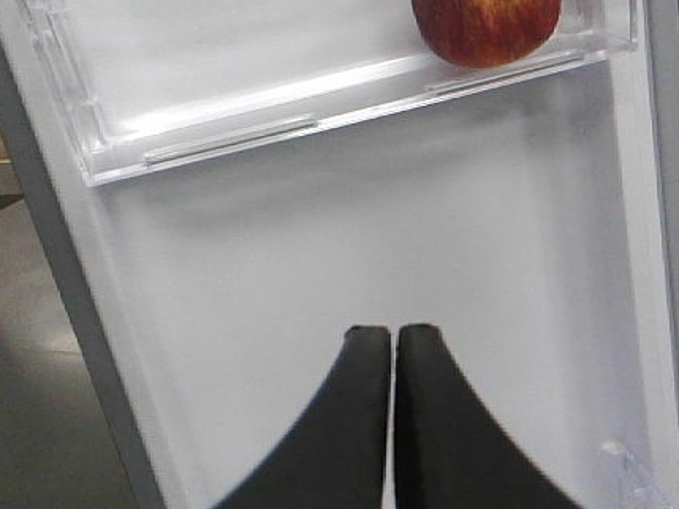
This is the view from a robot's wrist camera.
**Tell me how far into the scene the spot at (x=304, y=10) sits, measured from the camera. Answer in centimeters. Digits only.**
38.3

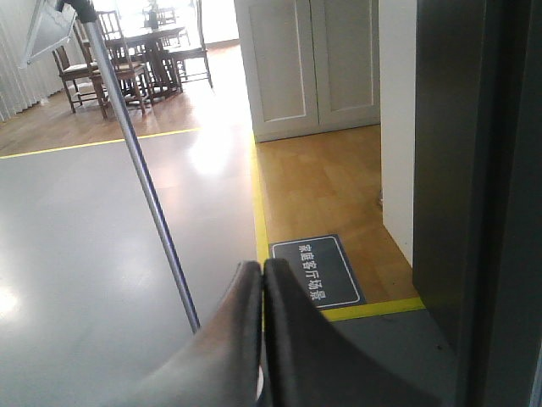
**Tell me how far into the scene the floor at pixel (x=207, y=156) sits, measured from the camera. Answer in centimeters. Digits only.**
291.7

